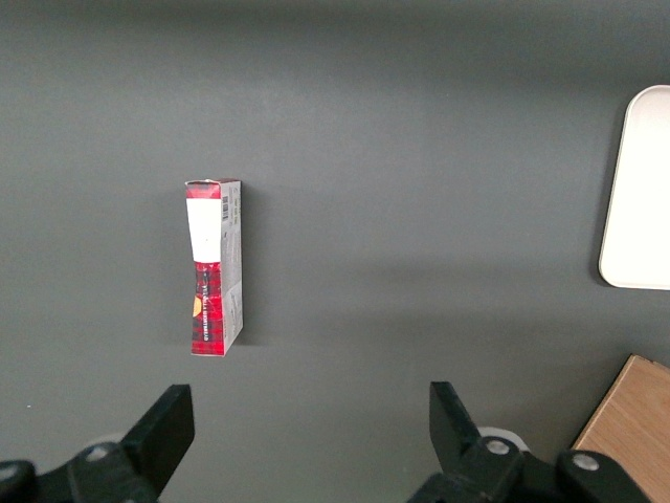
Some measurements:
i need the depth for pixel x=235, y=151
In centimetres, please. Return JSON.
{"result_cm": 51.7}
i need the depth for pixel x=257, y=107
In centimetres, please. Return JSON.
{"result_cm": 50.7}
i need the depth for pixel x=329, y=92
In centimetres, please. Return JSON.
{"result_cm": 50.4}
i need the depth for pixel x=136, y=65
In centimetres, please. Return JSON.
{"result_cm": 49.6}
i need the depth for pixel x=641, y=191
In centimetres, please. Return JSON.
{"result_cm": 52.8}
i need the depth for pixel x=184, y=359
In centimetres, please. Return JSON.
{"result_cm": 58.0}
